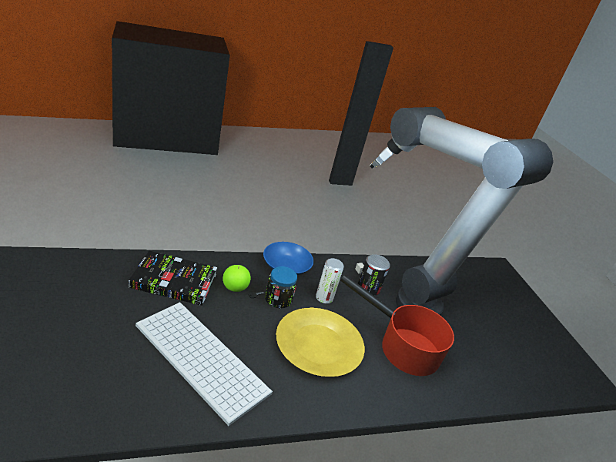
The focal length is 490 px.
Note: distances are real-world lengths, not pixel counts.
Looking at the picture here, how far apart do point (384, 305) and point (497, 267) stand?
672mm

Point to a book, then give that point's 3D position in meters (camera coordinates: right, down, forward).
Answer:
(173,278), at (-0.369, 0.130, 1.359)

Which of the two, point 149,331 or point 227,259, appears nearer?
point 149,331

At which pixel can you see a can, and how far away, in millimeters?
(374,273), 1466 millimeters

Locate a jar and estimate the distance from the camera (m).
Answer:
[281,287], 1.342 m

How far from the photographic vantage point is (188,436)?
1.021 m

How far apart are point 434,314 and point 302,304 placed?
0.371 metres

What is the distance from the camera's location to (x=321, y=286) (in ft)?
4.646

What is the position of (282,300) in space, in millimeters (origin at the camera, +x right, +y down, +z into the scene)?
(-69, 192, 1365)

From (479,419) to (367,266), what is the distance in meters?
0.503

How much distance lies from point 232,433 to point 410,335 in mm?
592

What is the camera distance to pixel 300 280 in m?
1.507

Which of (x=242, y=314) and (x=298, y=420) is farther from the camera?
(x=242, y=314)

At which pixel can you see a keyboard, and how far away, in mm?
(205,362), 1162 mm

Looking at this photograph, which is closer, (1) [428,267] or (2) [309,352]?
(2) [309,352]

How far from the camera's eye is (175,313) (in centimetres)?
126.7

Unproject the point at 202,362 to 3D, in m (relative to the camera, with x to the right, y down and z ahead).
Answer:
(-0.249, 0.308, 1.161)

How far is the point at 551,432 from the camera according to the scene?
95.39 inches

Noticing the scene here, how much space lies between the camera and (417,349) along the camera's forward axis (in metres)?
1.239

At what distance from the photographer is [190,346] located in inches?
46.85

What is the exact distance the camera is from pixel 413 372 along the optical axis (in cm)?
128.3
